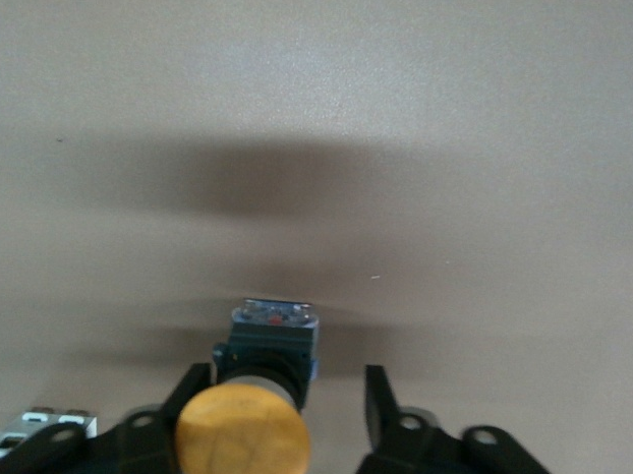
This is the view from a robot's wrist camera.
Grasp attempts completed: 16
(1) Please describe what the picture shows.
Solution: The picture shows a plain greyish surface with soft shadows, with black gripper parts, a round yellow object and a dark device with a clear top along the lower edge.
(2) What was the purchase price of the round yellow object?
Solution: The price of the round yellow object cannot be determined from the photo.
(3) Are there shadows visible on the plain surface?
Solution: Yes, shadows are visible on the surface.
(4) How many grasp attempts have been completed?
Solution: A total of 16 grasp attempts have been completed.
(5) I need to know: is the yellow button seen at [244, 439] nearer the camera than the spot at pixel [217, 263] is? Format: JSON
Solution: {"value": true}
